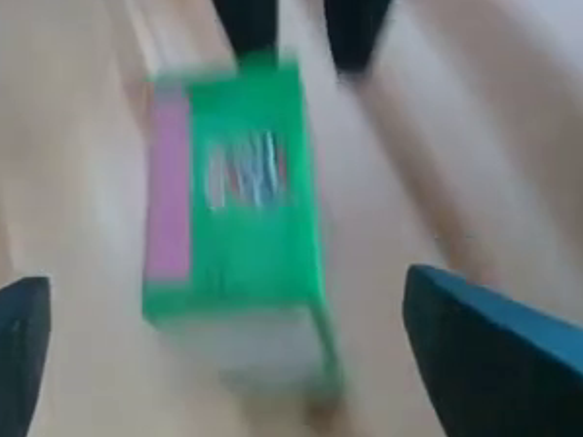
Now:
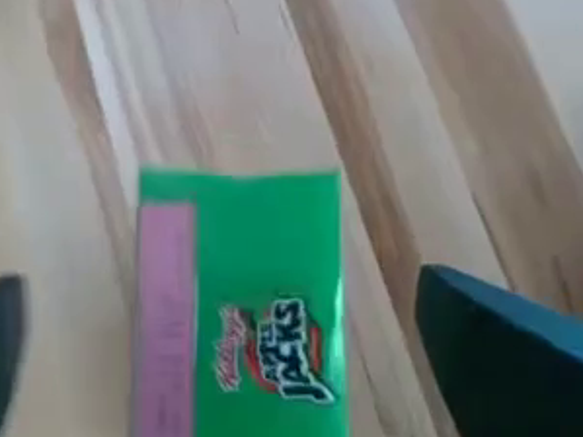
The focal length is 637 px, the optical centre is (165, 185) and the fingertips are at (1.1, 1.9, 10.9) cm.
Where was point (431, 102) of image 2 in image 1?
[466, 98]
